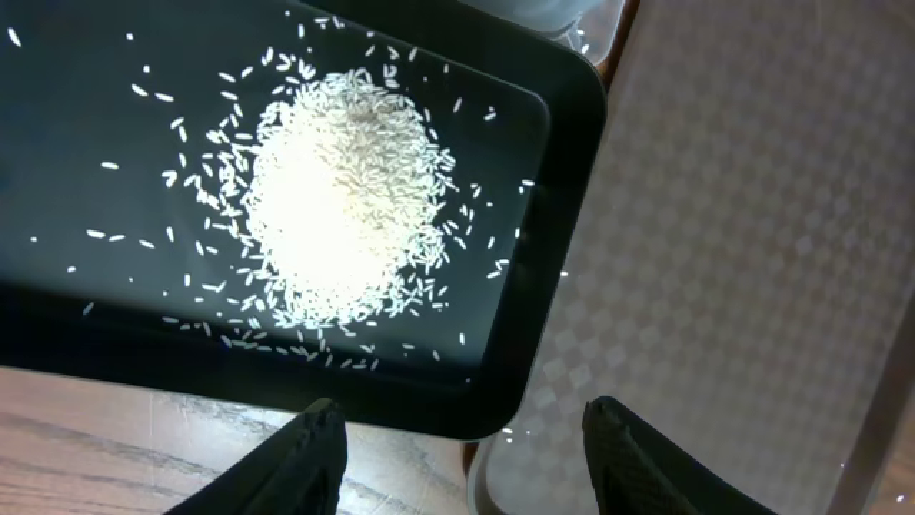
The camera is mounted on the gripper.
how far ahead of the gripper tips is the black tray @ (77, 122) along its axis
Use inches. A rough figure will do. Close to 5 in.
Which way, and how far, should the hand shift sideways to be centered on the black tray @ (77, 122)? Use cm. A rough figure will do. Around 17 cm left.
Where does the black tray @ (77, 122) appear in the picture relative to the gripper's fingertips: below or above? The black tray @ (77, 122) appears above the gripper's fingertips in the picture.
